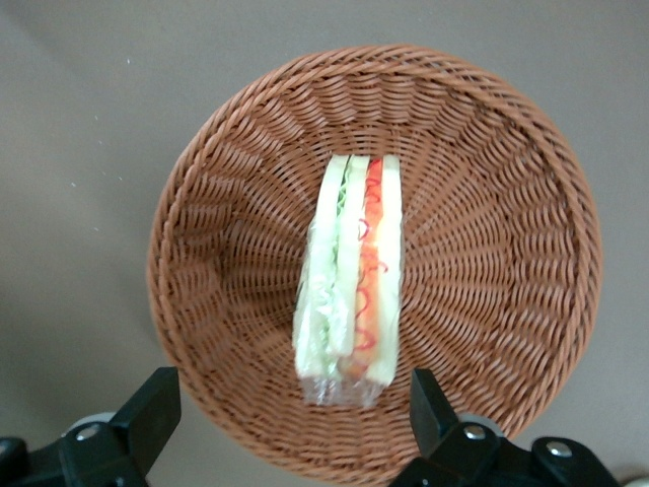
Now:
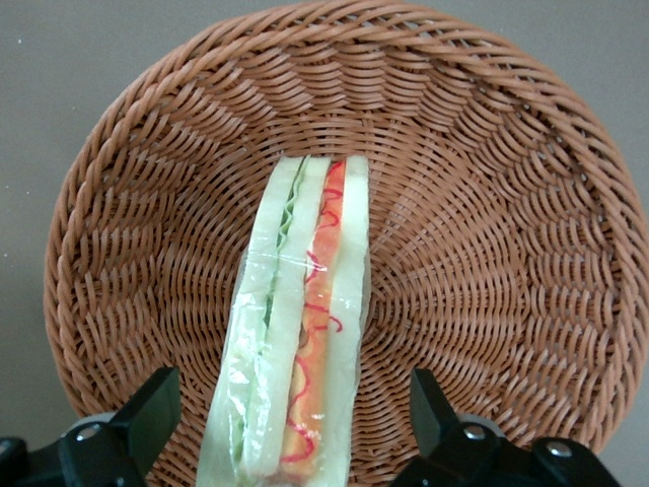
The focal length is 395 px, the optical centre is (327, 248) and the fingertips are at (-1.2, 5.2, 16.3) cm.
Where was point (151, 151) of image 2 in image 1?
[237, 146]
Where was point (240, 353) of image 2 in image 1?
[320, 283]
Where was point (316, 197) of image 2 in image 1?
[362, 183]
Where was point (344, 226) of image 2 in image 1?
[384, 203]
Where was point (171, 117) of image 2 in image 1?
[257, 121]
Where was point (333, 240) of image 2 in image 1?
[378, 211]
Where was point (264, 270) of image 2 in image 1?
[329, 231]
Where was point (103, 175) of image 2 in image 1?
[204, 161]
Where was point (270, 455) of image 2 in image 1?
[347, 344]
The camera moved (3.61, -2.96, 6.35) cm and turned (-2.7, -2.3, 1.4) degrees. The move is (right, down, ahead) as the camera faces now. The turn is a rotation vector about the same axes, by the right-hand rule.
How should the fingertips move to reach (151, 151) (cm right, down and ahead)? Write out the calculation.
Match in image 1: (237, 146)
Lens distortion: small
Corrected for the turn = (237, 146) rotated by (2.7, 2.3, -1.4) degrees = (250, 129)
Parallax in x = 250 - 151 = 99 px
Pixels from centre = 250 - 327 = -77 px
Depth = (focal length * move right - pixels from centre * move ahead) / parallax = (395 * 3.61 - (-77) * 6.35) / 99 = (1425.95 - (-488.95)) / 99 = 1914.9 / 99 = 19.3 cm
Right of the camera = (x - centre x) * depth / focal length = (151 - 327) * 19.3 / 395 = -8.6 cm
Down from the camera = (y - centre y) * depth / focal length = (151 - 248) * 19.3 / 395 = -4.7 cm
From the fingertips = (right, down, depth) - fingertips = (-8.6, -4.7, 19.3) - (-1.2, 5.2, 16.3) = (-7.4, -9.9, 3.0) cm
Between the fingers? no
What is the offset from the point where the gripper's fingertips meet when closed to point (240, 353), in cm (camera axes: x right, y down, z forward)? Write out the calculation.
Match in image 1: (320, 283)
Lens distortion: small
Corrected for the turn = (320, 283) rotated by (2.7, 2.3, -1.4) degrees = (336, 264)
Parallax in x = 336 - 240 = 96 px
Pixels from centre = 336 - 327 = 9 px
Depth = (focal length * move right - pixels from centre * move ahead) / parallax = (395 * 3.61 - 9 * 6.35) / 96 = (1425.95 - 57.15) / 96 = 1368.8 / 96 = 14.3 cm
Right of the camera = (x - centre x) * depth / focal length = (240 - 327) * 14.3 / 395 = -3.1 cm
Down from the camera = (y - centre y) * depth / focal length = (353 - 248) * 14.3 / 395 = 3.8 cm
From the fingertips = (right, down, depth) - fingertips = (-3.1, 3.8, 14.3) - (-1.2, 5.2, 16.3) = (-1.9, -1.4, -2.0) cm
Between the fingers? maybe
